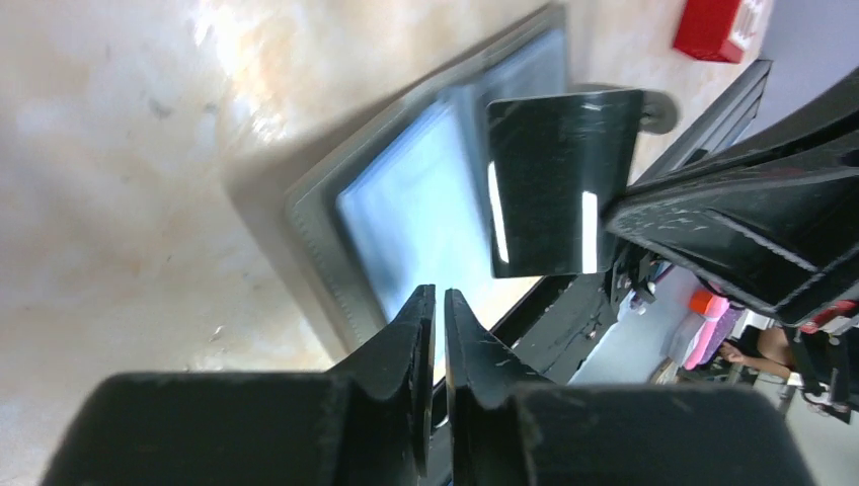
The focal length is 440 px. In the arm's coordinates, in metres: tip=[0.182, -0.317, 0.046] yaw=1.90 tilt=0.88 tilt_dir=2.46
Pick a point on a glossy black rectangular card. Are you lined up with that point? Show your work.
Glossy black rectangular card: at (562, 182)
Where the gripper would land if lowered vertically: (393, 277)
Error right in the picture ≈ 0.061 m
Error up in the picture ≈ 0.030 m
Picture right, in the arm's axes = (cos(yaw), sin(yaw)) = (cos(1.90), sin(1.90)) = (-0.323, 0.946)
Picture up, in the arm's axes = (-sin(yaw), cos(yaw)) = (-0.946, -0.323)
Move = error right · picture right + error up · picture up = 0.061 · (-0.323, 0.946) + 0.030 · (-0.946, -0.323) = (-0.048, 0.048) m
Target = tip + move = (0.182, -0.317) + (-0.048, 0.048) = (0.134, -0.269) m
Length of the move = √((-0.048)² + 0.048²) = 0.068 m
Lined up (within 0.02 m)? 0.068 ≥ 0.02, so no
